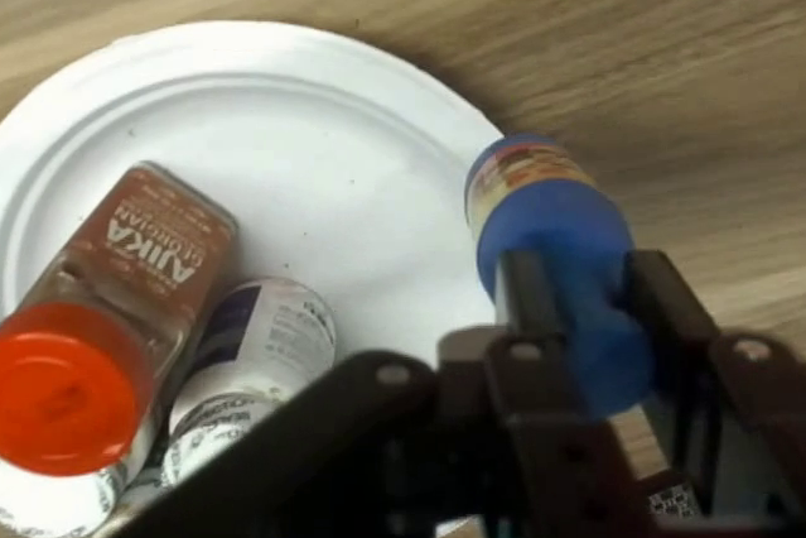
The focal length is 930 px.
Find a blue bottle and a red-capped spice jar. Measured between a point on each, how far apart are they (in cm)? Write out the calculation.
Blue bottle: at (541, 210), depth ~ 18.4 cm
Red-capped spice jar: at (76, 365), depth ~ 22.2 cm
Gap in the image plane ~ 11.3 cm
Depth gap = 22.2 - 18.4 = 3.8 cm
Total distance = sqrt(gap in the image plane**2 + depth gap**2) = sqrt(11.3**2 + 3.8**2) = 11.9 cm
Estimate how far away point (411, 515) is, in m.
0.120
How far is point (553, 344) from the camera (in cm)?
13.0
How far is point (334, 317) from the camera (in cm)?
34.0
